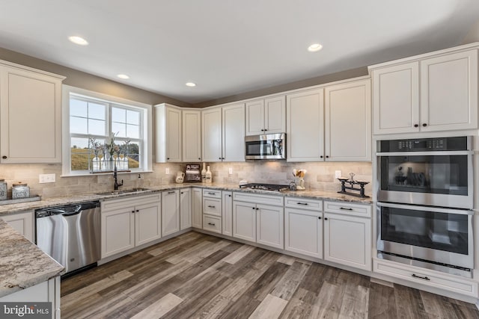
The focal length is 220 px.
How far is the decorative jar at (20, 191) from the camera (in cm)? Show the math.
Edges: (11, 191), (30, 191)
Physical size ~ 21.7 cm
Size in the image = 30 - 11 = 19 px
Depth = focal length * physical size / size in the image = 220 * 21.7 / 19 = 251.3 cm
